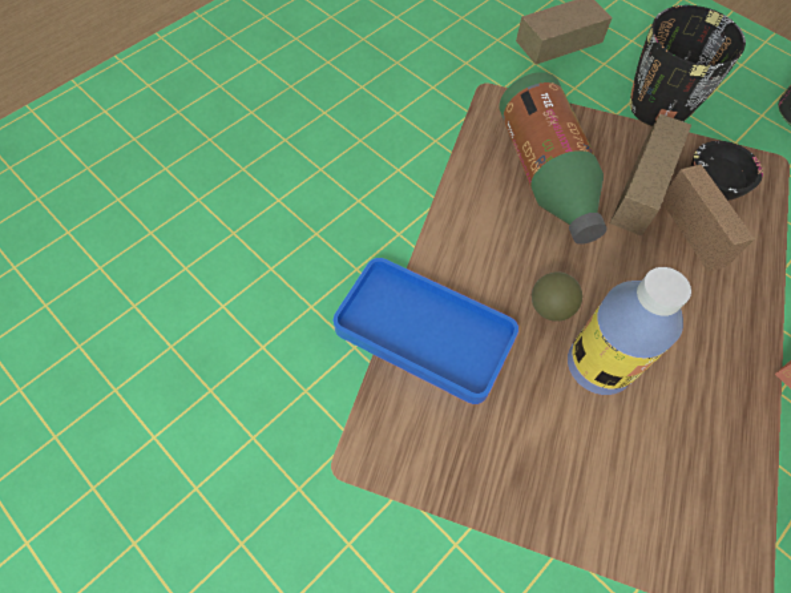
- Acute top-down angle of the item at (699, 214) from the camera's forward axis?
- approximately 20°
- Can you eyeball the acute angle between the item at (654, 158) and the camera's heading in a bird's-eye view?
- approximately 25°
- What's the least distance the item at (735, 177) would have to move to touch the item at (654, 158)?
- approximately 16 mm
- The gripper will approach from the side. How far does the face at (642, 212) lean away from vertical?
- approximately 1°
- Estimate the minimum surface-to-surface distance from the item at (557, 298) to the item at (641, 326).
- approximately 15 mm
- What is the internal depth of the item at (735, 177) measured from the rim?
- approximately 15 mm
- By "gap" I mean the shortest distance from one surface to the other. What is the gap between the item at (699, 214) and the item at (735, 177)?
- approximately 17 mm
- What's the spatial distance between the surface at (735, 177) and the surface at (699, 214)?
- approximately 100 mm
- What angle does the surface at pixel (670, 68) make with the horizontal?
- approximately 87°
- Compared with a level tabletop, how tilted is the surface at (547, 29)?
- approximately 1°
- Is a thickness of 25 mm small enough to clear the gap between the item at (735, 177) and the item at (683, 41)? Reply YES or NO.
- YES
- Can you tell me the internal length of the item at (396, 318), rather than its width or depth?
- approximately 139 mm
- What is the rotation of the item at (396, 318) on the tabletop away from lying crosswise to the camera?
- approximately 28°
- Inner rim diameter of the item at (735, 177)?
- approximately 58 mm
